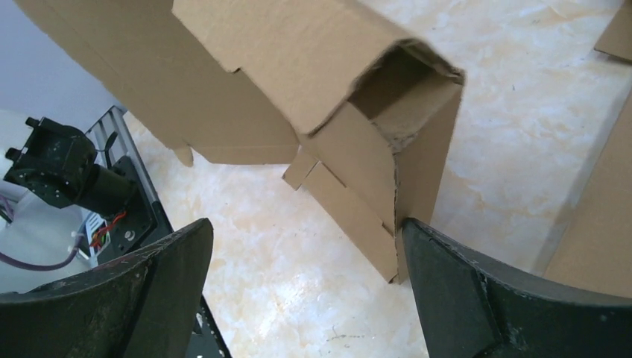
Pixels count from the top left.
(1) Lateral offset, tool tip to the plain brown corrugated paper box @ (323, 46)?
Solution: Right: 6 millimeters
